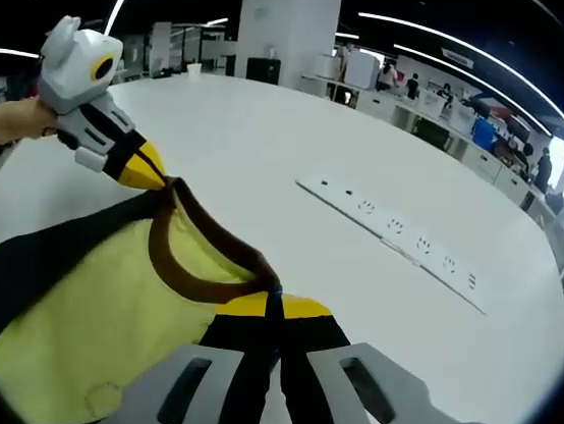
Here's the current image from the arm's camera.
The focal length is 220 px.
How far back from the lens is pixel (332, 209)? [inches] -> 9.2 in from the camera.
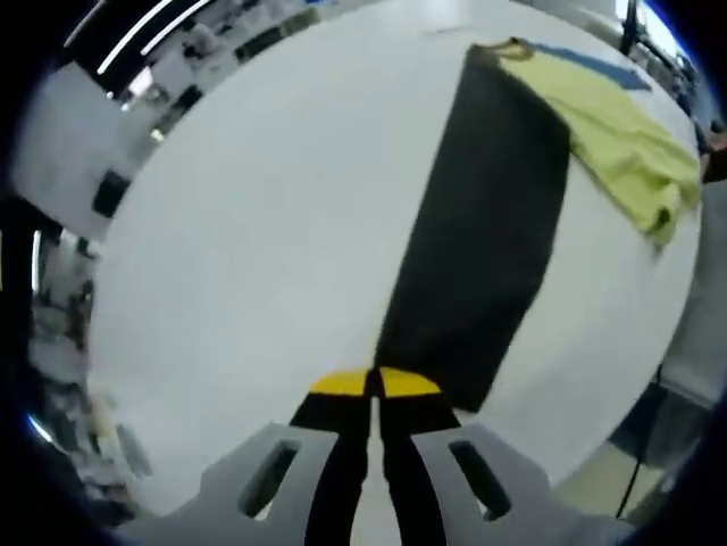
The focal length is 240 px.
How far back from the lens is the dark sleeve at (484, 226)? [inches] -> 6.6 in from the camera.
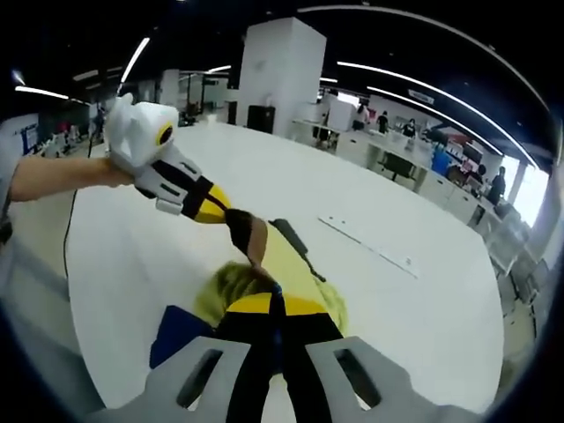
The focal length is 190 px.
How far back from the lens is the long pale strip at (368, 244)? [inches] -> 15.5 in from the camera.
